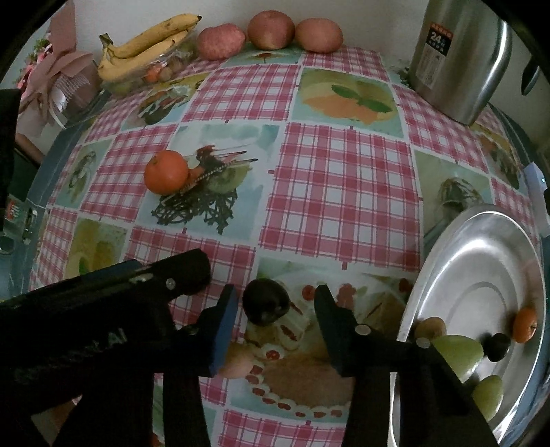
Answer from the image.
**What distance separates the point at (362, 90) from the camera in cm?**
18.7 centimeters.

**Which is more close to camera, the point at (167, 115) or the point at (185, 304)?**
The point at (185, 304).

**Tell me the distance from the viewpoint to the point at (245, 368). (Unit: cm)**
10.6 centimeters.

**The point at (299, 178) vs the point at (327, 366), which is nearer the lens?**
The point at (327, 366).

**Quick one: depth of the point at (249, 137) in cm?**
17.9 centimeters.

**distance the point at (299, 178) and the point at (362, 90)
(Unit: cm)**
15.3 centimeters.

**What distance is there between the point at (245, 368) and the point at (327, 366) in cm?**
5.4 centimeters.

**What is the true 3D distance from the point at (167, 115) to the point at (249, 137) in cm?**
12.9 centimeters.

